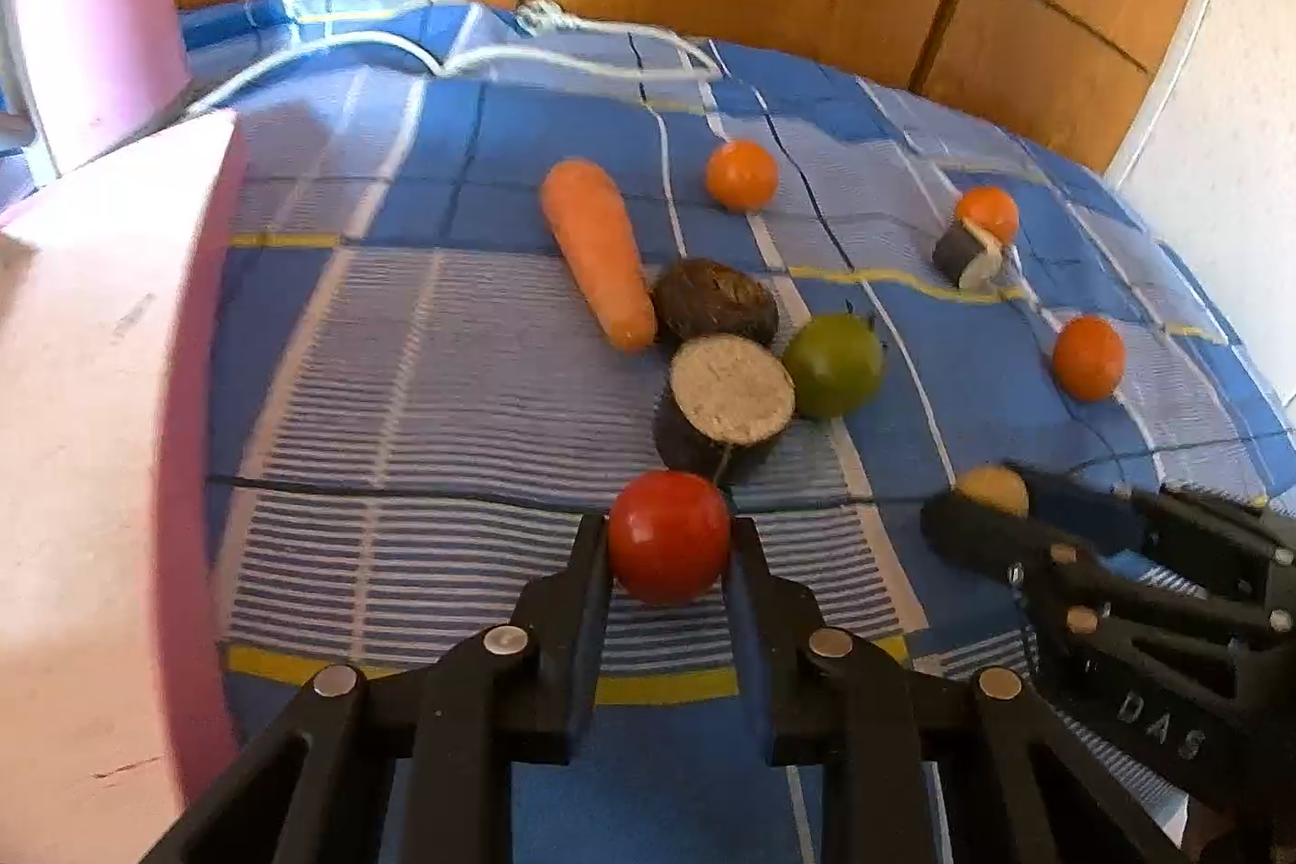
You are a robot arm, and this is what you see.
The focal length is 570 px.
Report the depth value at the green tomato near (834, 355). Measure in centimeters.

Approximately 15.9 centimeters

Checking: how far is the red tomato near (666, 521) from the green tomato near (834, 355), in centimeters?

Approximately 8.1 centimeters

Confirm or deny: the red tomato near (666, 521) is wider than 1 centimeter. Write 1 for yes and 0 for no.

1

